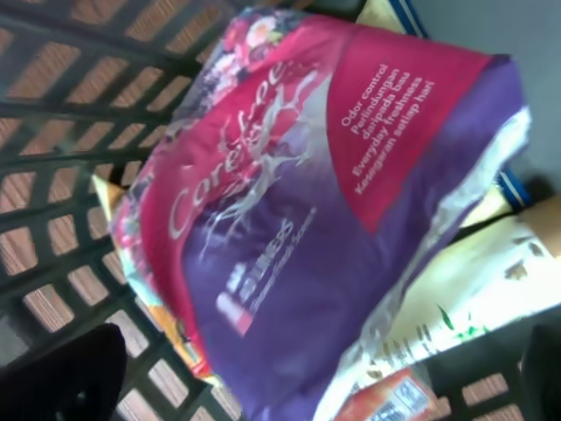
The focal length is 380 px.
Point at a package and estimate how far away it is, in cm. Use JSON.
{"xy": [347, 129], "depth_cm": 12.2}
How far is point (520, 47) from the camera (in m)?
0.198
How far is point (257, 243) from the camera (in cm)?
12.6
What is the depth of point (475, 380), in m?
0.231
